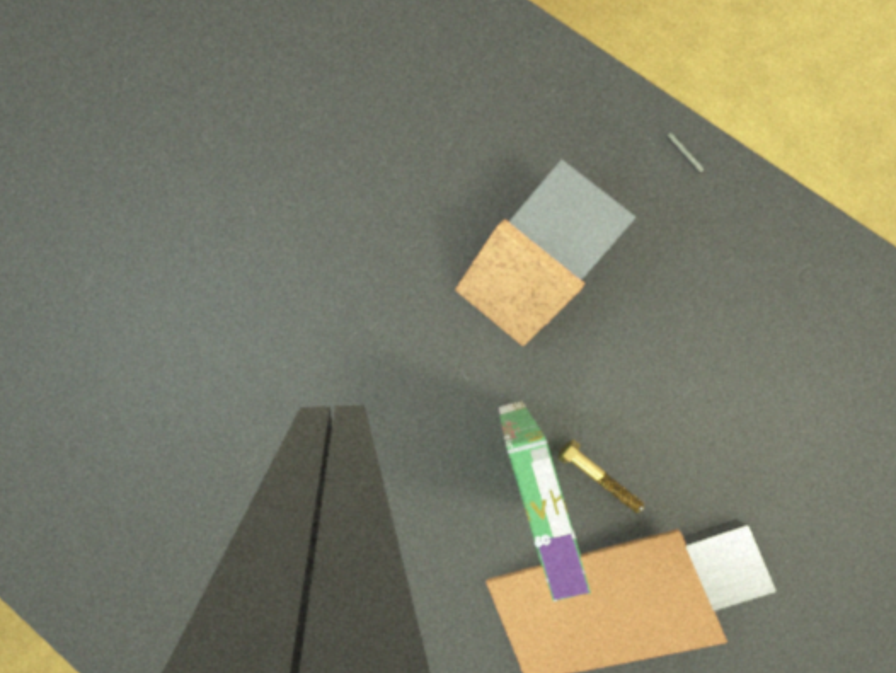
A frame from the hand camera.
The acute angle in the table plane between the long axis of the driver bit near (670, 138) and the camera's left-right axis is 51°.
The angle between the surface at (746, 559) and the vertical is 90°.
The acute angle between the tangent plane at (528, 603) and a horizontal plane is 9°.
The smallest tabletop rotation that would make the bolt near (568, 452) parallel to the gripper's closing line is 40°.
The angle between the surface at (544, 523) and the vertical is 90°.
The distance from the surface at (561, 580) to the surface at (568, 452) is 0.139 metres.
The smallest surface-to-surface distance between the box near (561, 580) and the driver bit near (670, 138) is 0.199 metres.
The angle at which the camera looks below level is 86°.
